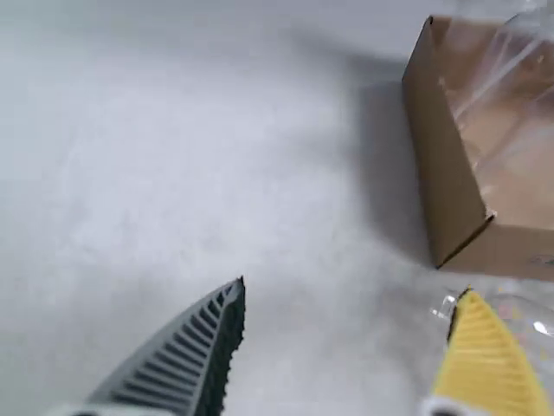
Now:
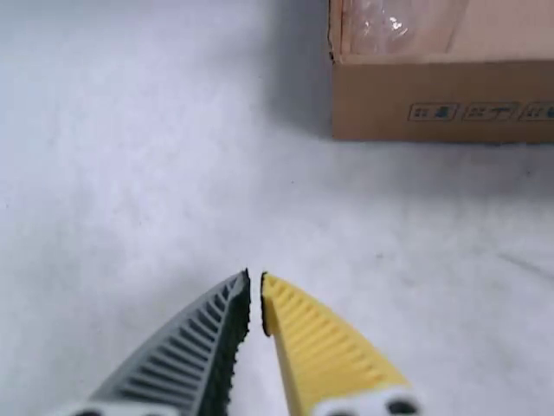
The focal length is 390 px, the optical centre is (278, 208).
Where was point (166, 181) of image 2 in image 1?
[166, 221]
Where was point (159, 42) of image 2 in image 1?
[187, 94]
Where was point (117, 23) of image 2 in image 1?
[151, 67]
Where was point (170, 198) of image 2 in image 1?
[167, 238]
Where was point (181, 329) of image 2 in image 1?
on the gripper
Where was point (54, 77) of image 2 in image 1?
[79, 98]
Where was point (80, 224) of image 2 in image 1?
[71, 243]
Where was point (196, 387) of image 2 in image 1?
on the gripper
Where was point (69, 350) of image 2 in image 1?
[29, 370]
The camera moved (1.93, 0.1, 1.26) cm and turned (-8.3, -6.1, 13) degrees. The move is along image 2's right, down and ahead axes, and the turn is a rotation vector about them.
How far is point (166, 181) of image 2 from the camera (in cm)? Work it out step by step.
Same point in image 1: (166, 221)
Lens distortion: small
With the camera's turn undone = (166, 221) rotated by (8.3, 6.1, -13) degrees = (209, 185)
Parallax in x = 209 - 166 = 43 px
Pixels from centre = 209 - 278 = -69 px
Depth = (focal length * move right - pixels from centre * move ahead) / parallax = (390 * 1.93 - (-69) * 1.26) / 43 = (752.7 - (-86.94)) / 43 = 839.64 / 43 = 19.5 cm
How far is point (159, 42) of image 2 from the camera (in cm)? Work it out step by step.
Same point in image 1: (187, 94)
Lens distortion: small
With the camera's turn undone = (187, 94) rotated by (8.3, 6.1, -13) degrees = (196, 53)
Parallax in x = 196 - 159 = 37 px
Pixels from centre = 196 - 278 = -82 px
Depth = (focal length * move right - pixels from centre * move ahead) / parallax = (390 * 1.93 - (-82) * 1.26) / 37 = (752.7 - (-103.32)) / 37 = 856.02 / 37 = 23.1 cm
